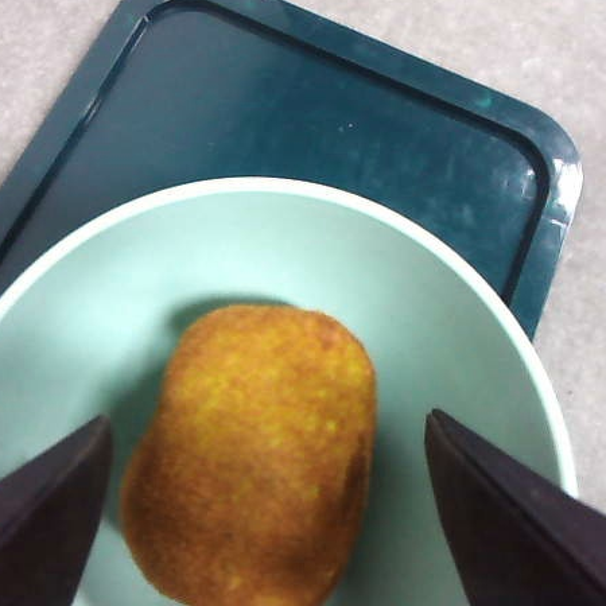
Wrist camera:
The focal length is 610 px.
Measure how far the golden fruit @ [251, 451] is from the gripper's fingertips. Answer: About 0.8 cm
